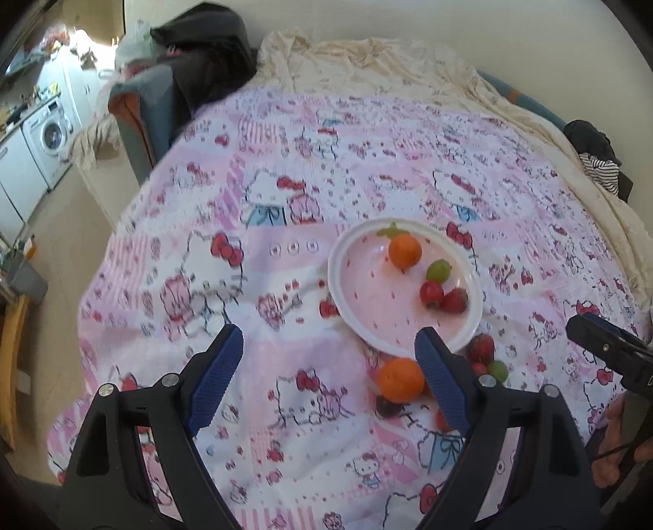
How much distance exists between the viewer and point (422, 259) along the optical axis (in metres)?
0.327

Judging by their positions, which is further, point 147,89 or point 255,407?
point 147,89

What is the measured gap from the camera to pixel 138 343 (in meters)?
0.195

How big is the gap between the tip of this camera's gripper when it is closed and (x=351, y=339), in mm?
122

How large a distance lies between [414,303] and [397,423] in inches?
5.71

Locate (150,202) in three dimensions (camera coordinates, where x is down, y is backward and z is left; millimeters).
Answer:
(-84, -281, 248)

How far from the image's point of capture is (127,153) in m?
0.343

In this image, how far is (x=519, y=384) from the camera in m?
0.212

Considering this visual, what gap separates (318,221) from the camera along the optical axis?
32.1 centimetres

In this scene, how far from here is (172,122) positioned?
1.274ft

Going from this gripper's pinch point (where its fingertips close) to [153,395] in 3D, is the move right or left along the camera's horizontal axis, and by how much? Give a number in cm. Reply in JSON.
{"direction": "left", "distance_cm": 5.6}

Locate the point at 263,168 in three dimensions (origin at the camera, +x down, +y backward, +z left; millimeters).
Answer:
(-153, -385, 108)

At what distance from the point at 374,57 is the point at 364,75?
26.7cm

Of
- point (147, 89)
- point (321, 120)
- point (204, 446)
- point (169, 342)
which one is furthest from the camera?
point (321, 120)

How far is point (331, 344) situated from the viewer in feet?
0.772

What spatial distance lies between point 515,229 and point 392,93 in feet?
2.419

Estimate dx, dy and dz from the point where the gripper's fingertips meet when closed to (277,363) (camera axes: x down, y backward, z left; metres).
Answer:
(0.058, -0.082, 0.046)

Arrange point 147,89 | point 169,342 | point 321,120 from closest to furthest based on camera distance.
point 169,342 < point 147,89 < point 321,120

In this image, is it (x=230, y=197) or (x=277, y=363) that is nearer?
(x=277, y=363)

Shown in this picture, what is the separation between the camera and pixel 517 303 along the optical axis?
28.7 cm

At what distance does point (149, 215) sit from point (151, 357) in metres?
0.192

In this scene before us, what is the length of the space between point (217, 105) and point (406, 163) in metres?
0.404

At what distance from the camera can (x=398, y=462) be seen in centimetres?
15.8

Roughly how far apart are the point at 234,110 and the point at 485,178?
555 millimetres

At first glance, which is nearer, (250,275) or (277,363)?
(277,363)

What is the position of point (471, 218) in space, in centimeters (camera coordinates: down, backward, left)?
(-7.3, -36.9, -23.9)

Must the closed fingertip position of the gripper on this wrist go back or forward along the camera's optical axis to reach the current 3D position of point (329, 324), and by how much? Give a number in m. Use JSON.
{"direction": "forward", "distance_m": 0.120}
